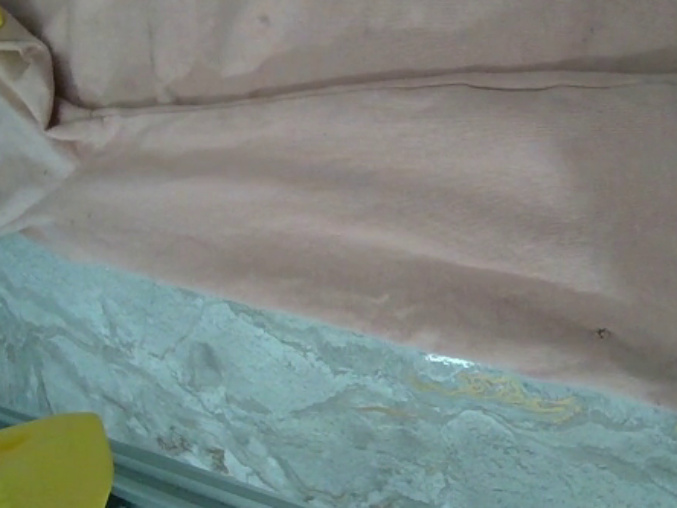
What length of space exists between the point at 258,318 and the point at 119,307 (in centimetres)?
13.4

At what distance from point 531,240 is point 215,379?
21.9 centimetres

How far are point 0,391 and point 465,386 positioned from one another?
1.613 feet

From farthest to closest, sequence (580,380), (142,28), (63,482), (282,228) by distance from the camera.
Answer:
1. (142,28)
2. (282,228)
3. (580,380)
4. (63,482)

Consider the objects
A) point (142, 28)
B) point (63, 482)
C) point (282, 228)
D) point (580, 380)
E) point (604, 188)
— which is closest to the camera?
point (63, 482)

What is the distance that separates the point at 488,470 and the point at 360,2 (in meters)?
0.202

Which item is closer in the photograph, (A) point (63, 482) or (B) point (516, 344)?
(A) point (63, 482)

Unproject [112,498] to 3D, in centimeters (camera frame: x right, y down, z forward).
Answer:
(-17.2, 18.7, 48.7)

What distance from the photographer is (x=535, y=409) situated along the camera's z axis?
0.761 ft

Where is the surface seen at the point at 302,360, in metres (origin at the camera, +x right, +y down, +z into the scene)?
(-0.018, 0.054, 0.311)

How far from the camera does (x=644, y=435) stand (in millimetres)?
207

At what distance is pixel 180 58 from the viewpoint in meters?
0.312

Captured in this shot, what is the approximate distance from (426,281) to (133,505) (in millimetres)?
341

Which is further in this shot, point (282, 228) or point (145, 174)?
point (145, 174)

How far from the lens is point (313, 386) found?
31.1 cm

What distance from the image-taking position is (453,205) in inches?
9.10

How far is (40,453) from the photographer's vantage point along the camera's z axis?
85mm

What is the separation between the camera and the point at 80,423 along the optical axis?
0.309 ft

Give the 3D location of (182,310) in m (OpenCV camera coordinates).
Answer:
(-0.092, 0.033, 0.367)

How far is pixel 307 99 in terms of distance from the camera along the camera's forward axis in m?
0.264

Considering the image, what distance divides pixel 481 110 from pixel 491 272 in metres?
0.062

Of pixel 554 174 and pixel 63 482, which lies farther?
pixel 554 174

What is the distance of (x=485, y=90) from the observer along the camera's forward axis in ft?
0.689
